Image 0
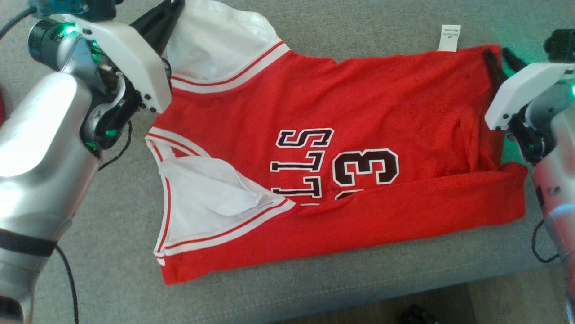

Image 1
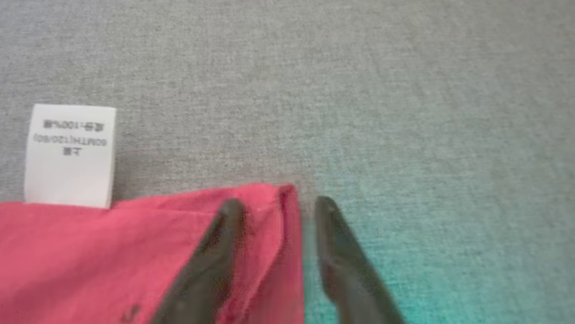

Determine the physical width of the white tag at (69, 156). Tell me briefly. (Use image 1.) Maybe 1.1 inches.
